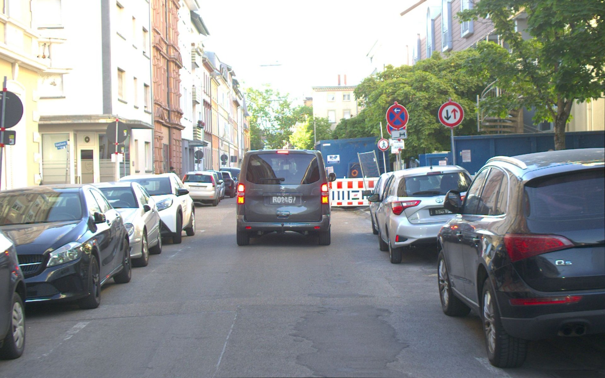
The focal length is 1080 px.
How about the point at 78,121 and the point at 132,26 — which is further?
the point at 132,26

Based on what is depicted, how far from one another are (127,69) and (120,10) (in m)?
2.47

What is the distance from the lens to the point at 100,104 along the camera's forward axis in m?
42.2

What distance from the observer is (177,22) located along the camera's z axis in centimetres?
6187

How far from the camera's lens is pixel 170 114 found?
182 feet

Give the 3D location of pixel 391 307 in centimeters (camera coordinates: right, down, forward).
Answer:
(102, 136, 1208)

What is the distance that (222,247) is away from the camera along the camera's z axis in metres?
21.2

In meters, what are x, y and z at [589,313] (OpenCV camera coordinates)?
(2.08, 0.92, 7.77)

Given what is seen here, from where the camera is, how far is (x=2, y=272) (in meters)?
8.38

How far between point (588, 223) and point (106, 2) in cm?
3650

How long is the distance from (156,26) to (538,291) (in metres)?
46.6

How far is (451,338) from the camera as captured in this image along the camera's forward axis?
10.0 meters

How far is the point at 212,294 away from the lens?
13.4 metres

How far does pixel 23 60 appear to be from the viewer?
2557cm

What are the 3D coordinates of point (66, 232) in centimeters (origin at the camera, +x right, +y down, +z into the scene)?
(-265, 54, 1226)

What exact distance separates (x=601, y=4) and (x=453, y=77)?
2278 centimetres

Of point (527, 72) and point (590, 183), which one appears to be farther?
point (527, 72)

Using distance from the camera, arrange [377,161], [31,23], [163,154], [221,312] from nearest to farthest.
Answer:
[221,312] → [31,23] → [377,161] → [163,154]

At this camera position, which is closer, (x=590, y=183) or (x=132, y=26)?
(x=590, y=183)

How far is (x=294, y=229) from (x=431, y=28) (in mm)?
60773

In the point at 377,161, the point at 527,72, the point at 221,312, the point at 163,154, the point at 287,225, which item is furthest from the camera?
the point at 163,154

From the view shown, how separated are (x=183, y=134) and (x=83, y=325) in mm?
51216

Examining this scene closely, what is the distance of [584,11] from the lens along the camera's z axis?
15150mm
